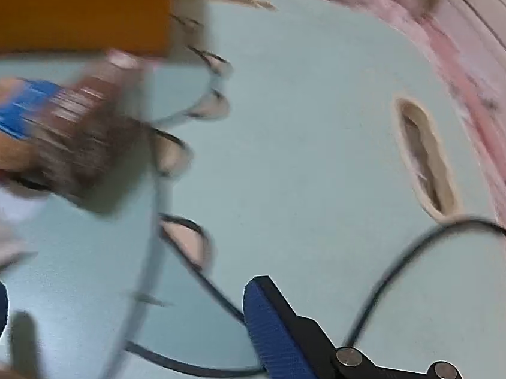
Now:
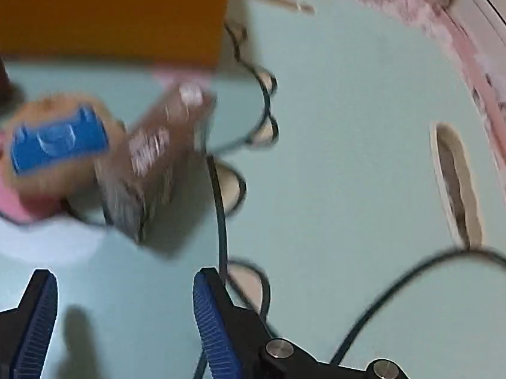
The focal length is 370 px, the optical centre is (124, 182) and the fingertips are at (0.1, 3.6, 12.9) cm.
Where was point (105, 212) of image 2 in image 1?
[45, 175]
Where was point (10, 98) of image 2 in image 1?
out of view
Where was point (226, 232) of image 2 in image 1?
[164, 192]
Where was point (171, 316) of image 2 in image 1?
[106, 271]
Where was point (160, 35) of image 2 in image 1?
[112, 25]
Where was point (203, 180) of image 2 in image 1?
[142, 146]
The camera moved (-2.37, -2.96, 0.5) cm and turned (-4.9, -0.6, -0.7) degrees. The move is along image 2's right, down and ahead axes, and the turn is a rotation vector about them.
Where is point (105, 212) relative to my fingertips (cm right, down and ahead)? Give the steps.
Match in image 1: (45, 175)
Lens distortion: small
With the camera's turn undone = (45, 175) rotated by (4.9, 0.6, 0.7) degrees = (49, 142)
Shift in y = 142 - 212 = -70 px
Pixels from centre = 142 - 182 = -40 px
Depth = (focal length × move down - pixels from centre × move ahead) / shift = (370 × (-2.96) - (-40) × 0.5) / (-70) = (-1095.2 - (-20)) / (-70) = -1075.2 / (-70) = 15.4 cm
Right of the camera = (x - centre x) × depth / focal length = (105 - 124) × 15.4 / 370 = -0.8 cm
Down from the camera = (y - centre y) × depth / focal length = (212 - 182) × 15.4 / 370 = 1.2 cm
Offset = (right, down, depth) - fingertips = (-0.8, 1.2, 15.4) - (0.1, 3.6, 12.9) = (-0.9, -2.4, 2.5) cm
Between the fingers? no
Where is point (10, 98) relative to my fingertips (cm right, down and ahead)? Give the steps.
Match in image 1: out of view, so can't triangulate
Estimated depth ≈ 20.3 cm
Right of the camera ≈ -6.6 cm
Down from the camera ≈ -4.9 cm
Offset = (right, down, depth) - fingertips = (-6.6, -4.9, 20.3) - (0.1, 3.6, 12.9) = (-6.7, -8.5, 7.4) cm
Between the fingers? no
